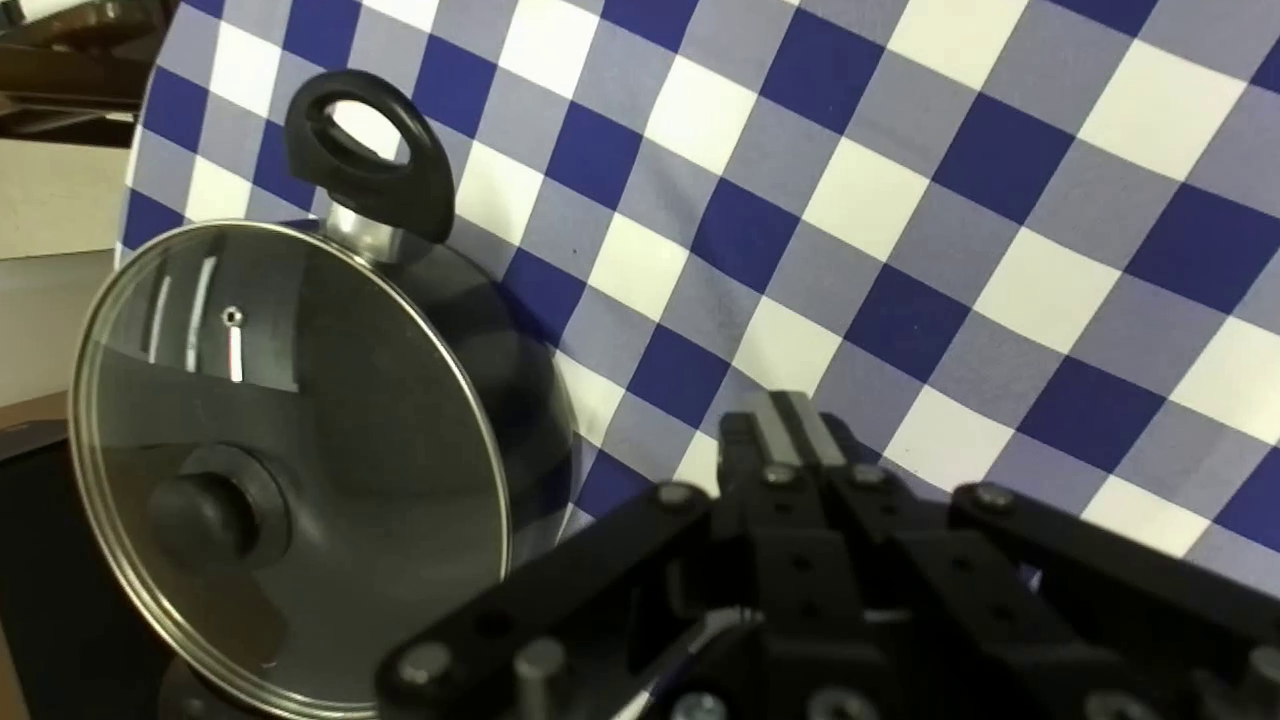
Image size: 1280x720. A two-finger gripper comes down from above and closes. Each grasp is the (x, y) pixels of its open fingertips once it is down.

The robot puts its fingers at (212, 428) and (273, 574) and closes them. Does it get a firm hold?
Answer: Yes

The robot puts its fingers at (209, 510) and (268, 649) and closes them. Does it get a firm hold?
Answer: No

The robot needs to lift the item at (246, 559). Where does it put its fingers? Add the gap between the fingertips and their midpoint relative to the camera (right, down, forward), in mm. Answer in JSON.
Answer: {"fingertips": [[236, 420], [256, 577]], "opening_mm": 77, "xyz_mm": [-178, 64, 333]}

